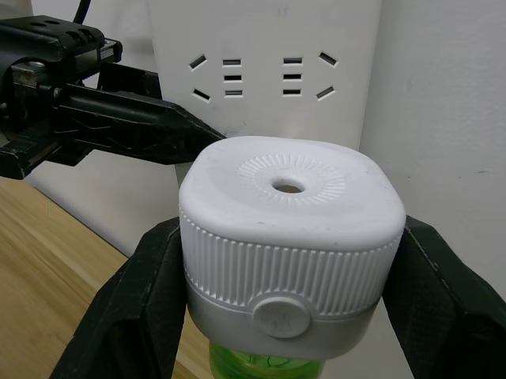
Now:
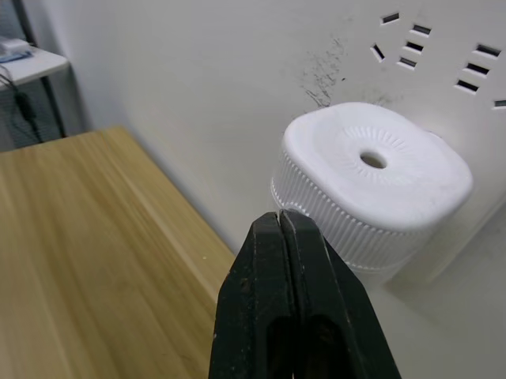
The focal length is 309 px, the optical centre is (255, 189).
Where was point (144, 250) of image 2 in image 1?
[58, 296]
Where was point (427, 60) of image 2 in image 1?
[250, 84]
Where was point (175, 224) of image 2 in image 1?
[90, 263]
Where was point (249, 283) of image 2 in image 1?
on the gripper
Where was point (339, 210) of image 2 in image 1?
moved
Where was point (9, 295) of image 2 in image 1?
out of view
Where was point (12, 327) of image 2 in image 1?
out of view
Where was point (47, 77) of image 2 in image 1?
out of view
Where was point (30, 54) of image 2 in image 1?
out of view
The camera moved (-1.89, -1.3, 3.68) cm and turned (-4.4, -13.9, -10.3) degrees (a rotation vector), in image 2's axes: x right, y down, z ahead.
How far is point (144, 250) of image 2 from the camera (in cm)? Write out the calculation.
In image 1: (58, 296)
Lens distortion: small
Without the rotation = (58, 296) rotated by (4.4, 13.9, 10.3) degrees = (142, 234)
Shift in y = 234 - 250 = -16 px
Pixels from centre = 234 - 189 = 45 px
Depth = (focal length · move down - pixels from centre · move ahead) / shift = (309 · (-1.3) - 45 · 3.68) / (-16) = (-401.7 - 165.6) / (-16) = -567.3 / (-16) = 35.5 cm
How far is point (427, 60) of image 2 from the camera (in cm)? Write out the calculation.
In image 1: (250, 84)
Lens distortion: small
Without the rotation = (250, 84) rotated by (4.4, 13.9, 10.3) degrees = (350, 61)
Shift in x = 350 - 427 = -77 px
Pixels from centre = 350 - 255 = 95 px
Depth = (focal length · move right - pixels from centre · move ahead) / shift = (309 · (-1.89) - 95 · 3.68) / (-77) = (-584.01 - 349.6) / (-77) = -933.61 / (-77) = 12.1 cm
